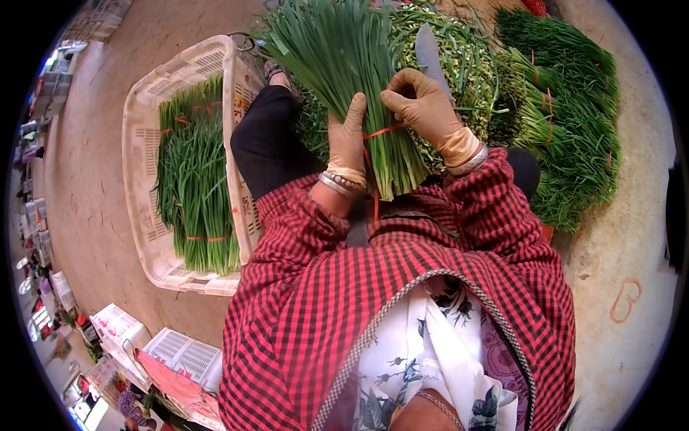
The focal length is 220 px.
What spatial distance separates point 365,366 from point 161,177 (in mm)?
850

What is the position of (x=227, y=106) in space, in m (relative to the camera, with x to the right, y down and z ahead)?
(-0.259, -0.241, 0.380)

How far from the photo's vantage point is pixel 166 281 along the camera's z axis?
50.7cm

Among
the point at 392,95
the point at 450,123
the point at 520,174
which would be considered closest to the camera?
the point at 450,123

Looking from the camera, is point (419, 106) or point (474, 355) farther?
point (419, 106)

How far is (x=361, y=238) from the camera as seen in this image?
319 millimetres

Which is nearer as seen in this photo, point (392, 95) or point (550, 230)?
point (392, 95)

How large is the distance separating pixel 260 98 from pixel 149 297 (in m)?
1.580

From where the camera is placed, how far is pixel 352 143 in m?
0.285

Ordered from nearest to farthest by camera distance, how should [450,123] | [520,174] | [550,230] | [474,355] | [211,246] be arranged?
1. [474,355]
2. [450,123]
3. [520,174]
4. [211,246]
5. [550,230]

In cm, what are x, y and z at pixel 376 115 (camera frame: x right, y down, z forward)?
(4.2, -14.8, 29.0)

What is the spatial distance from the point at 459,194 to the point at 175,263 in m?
0.902

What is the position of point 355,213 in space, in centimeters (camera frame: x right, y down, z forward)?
(1.4, -0.9, 37.4)

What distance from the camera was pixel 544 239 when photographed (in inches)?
8.69

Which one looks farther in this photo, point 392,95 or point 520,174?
point 520,174

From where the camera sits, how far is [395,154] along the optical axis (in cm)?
30.8

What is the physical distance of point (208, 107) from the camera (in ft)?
1.721

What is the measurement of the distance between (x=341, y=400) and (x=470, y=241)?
0.298 meters

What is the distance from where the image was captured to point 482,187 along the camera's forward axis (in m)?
0.230

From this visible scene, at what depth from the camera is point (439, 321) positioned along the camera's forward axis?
173mm

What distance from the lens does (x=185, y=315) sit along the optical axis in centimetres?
100.0

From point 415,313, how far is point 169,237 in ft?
2.843

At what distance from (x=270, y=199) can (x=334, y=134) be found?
0.184 metres
